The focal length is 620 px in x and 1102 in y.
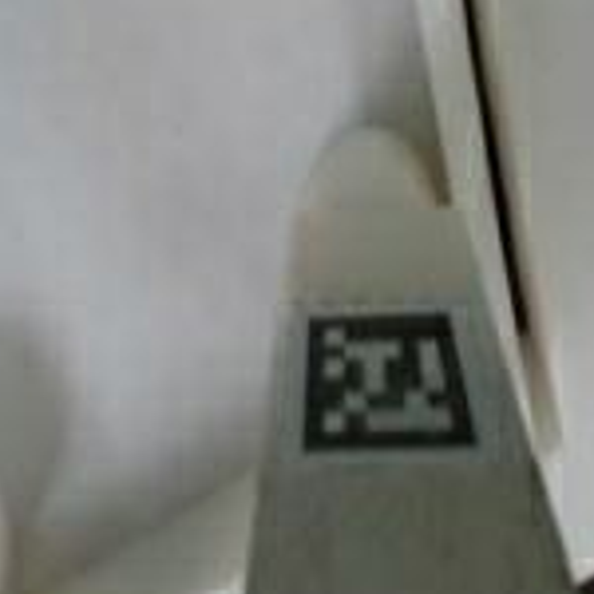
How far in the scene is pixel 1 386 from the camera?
0.15m

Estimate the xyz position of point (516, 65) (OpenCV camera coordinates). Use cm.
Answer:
(3.6, -2.2, 10.2)

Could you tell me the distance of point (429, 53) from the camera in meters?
0.10

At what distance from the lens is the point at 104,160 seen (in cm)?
13.6

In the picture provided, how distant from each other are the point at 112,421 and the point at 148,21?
0.05 meters

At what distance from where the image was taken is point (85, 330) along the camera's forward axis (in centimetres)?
14.5

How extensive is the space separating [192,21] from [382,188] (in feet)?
0.14

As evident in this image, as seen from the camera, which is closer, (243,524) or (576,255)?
(576,255)

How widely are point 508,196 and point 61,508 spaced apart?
0.11 meters

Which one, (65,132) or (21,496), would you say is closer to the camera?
(65,132)

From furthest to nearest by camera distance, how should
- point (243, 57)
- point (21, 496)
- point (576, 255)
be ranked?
point (21, 496) → point (243, 57) → point (576, 255)

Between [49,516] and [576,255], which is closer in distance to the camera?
[576,255]

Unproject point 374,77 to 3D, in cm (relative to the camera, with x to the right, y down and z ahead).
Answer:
(1.6, -2.5, 12.7)

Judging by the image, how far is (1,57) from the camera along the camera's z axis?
0.436 feet

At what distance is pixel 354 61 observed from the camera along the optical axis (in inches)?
4.99

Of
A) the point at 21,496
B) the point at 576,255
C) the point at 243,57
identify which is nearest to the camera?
the point at 576,255

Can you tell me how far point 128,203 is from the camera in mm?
138

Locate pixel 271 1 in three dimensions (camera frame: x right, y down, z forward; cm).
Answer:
(-0.5, -3.3, 12.5)

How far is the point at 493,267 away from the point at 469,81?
0.02 meters

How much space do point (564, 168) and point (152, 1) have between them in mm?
80

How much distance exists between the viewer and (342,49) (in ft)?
0.41

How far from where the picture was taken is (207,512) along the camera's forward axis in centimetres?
14.9

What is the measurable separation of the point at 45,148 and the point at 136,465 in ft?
0.15
